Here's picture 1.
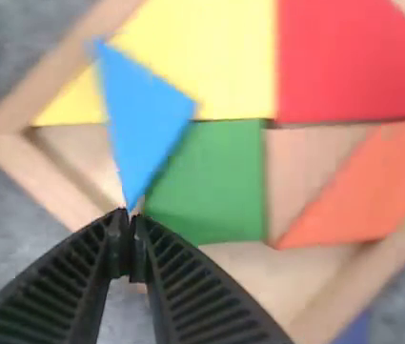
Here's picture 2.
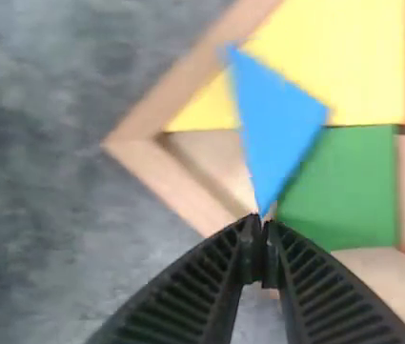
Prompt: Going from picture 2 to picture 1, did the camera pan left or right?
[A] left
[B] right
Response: B

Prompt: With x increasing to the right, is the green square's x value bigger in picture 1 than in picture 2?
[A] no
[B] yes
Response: A

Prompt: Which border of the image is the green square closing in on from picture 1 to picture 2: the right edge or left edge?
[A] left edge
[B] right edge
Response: B

